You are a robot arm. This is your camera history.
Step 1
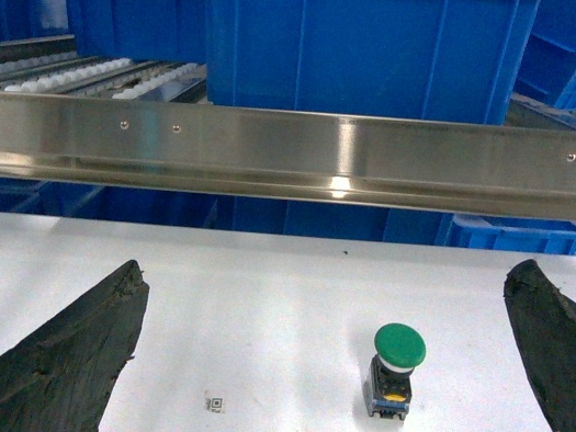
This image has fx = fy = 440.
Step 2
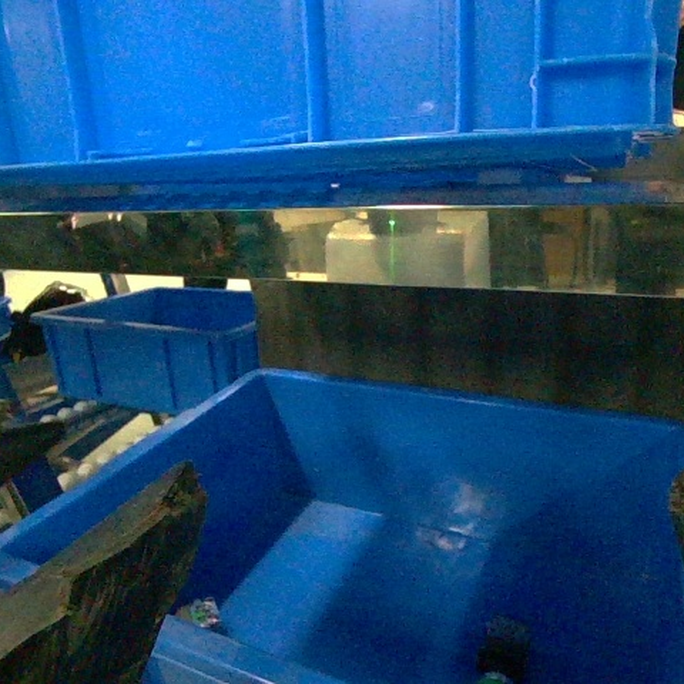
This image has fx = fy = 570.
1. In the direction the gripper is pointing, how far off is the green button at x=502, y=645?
19.9 cm
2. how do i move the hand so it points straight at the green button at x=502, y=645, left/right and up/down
8.2 cm to the right / 36.3 cm down
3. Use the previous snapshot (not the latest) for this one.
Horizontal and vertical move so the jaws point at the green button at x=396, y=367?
7.0 cm to the right / 21.2 cm down
